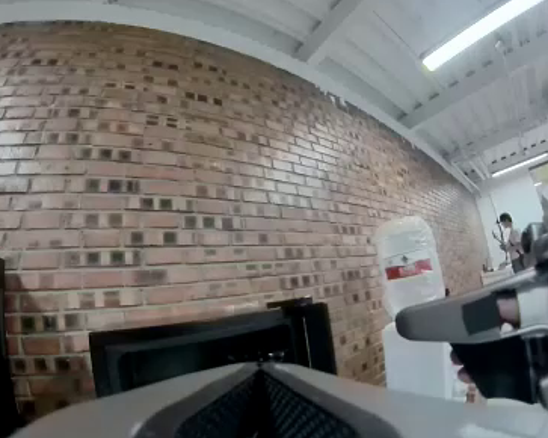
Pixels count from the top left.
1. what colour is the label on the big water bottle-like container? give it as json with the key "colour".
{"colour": "red"}
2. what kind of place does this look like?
an indoor workspace or workshop
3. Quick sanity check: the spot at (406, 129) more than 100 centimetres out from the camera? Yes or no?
Yes.
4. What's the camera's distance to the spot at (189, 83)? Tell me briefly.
About 94.8 centimetres.
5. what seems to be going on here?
someone handling a gripper device, maybe recording a demo
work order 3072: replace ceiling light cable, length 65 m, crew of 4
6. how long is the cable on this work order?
the cable is 65 m long.
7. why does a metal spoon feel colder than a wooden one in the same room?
metal conducts heat away from your hand faster than wood does.
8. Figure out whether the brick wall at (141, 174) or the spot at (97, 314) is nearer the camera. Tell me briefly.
It looks like the spot at (97, 314) is nearer.
